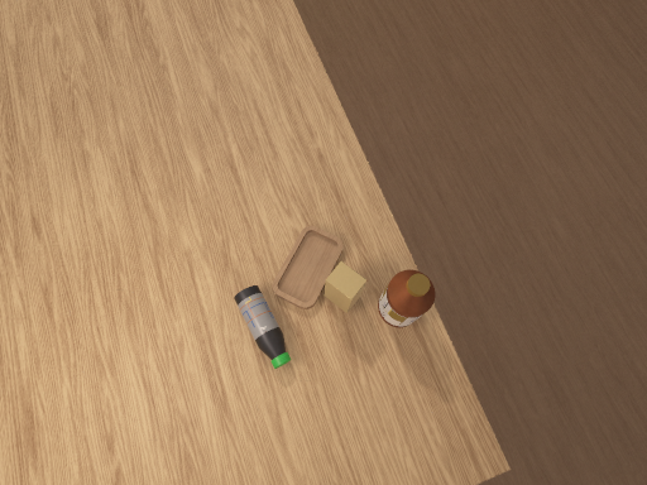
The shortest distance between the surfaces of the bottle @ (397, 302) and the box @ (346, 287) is 32mm.
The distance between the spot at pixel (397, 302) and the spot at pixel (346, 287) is 77mm.
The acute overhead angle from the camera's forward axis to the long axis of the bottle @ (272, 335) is 32 degrees.
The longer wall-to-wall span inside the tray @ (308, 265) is 123mm.
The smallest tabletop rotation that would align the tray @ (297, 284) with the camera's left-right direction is 63 degrees.
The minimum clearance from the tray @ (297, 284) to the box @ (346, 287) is 7mm.
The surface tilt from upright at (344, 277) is 90 degrees.
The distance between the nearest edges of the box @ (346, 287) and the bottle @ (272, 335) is 92mm.
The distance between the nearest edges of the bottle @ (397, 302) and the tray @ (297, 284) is 95mm.
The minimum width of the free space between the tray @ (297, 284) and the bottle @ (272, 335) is 20mm.
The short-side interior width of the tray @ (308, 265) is 63mm.
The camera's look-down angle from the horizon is 70 degrees.
